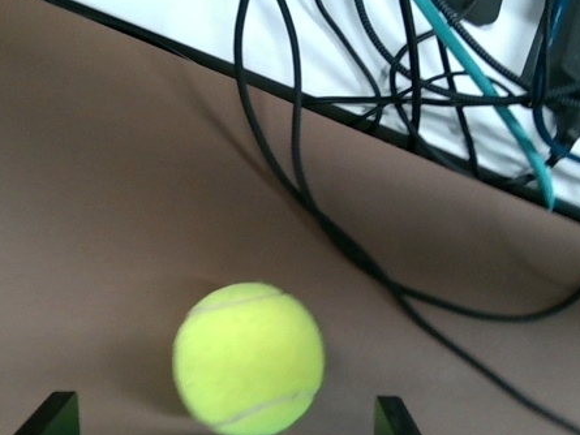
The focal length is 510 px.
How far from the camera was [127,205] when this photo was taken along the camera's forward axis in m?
0.245

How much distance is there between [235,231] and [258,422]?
0.100 metres

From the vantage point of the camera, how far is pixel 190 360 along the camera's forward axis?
20.2 cm

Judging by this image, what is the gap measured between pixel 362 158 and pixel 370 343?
0.108 metres

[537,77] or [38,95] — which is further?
[537,77]

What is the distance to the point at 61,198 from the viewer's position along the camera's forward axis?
9.18 inches

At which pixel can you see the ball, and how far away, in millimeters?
(249, 358), 204 millimeters

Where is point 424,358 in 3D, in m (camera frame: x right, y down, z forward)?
(0.079, 0.084, 0.301)

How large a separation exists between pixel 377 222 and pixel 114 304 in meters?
0.155

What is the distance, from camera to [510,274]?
0.337 meters

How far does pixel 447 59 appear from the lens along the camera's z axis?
0.334 meters

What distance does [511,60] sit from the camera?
375 mm

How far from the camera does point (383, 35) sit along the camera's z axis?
330 mm

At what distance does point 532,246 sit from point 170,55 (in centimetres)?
26.4

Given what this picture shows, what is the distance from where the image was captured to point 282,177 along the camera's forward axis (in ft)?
0.905

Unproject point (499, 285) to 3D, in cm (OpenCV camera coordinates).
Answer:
(13.5, 4.5, 33.2)

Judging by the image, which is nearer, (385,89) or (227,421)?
(227,421)

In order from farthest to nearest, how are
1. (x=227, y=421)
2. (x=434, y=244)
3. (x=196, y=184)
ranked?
(x=434, y=244) → (x=196, y=184) → (x=227, y=421)
